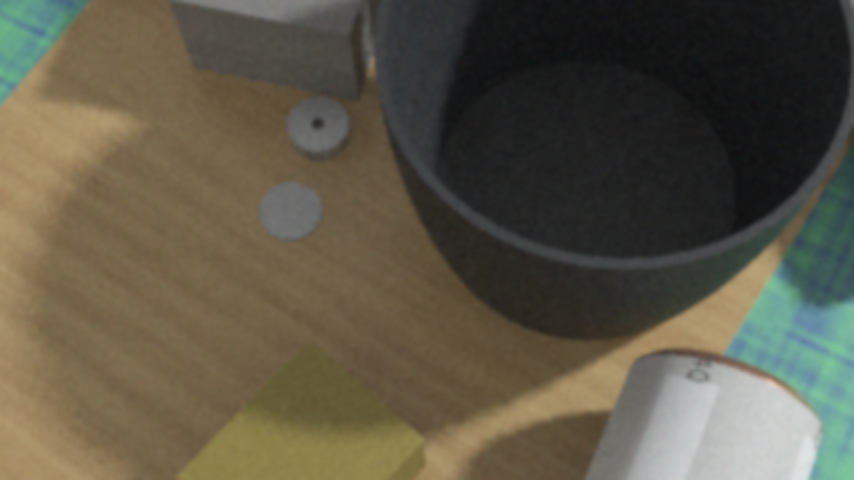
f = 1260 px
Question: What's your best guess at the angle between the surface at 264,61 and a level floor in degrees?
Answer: 90

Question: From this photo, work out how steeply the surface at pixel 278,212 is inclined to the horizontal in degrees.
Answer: 0

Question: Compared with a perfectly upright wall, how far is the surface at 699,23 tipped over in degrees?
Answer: 10

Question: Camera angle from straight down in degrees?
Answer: 24

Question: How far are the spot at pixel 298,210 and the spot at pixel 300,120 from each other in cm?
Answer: 4

